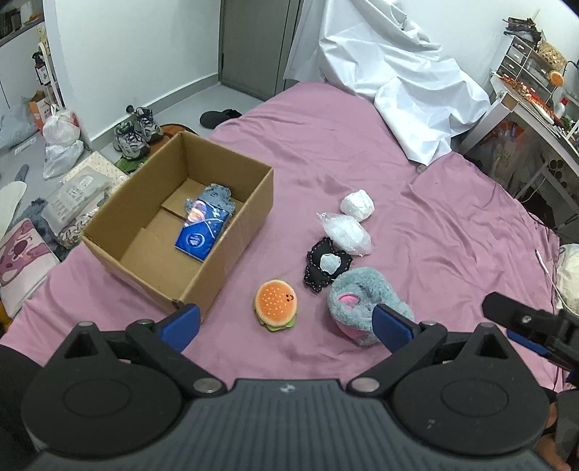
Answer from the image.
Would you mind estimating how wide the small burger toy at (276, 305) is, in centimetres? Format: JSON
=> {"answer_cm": 5.1}
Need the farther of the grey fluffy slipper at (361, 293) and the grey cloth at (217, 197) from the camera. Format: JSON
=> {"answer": "grey cloth"}
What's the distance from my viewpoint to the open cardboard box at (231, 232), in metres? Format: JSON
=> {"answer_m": 0.275}
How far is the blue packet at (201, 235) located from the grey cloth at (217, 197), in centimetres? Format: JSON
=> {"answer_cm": 6.7}
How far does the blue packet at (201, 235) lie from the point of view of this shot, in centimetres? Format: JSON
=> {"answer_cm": 33.0}
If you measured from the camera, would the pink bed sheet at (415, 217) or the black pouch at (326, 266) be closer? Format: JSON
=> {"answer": "black pouch"}
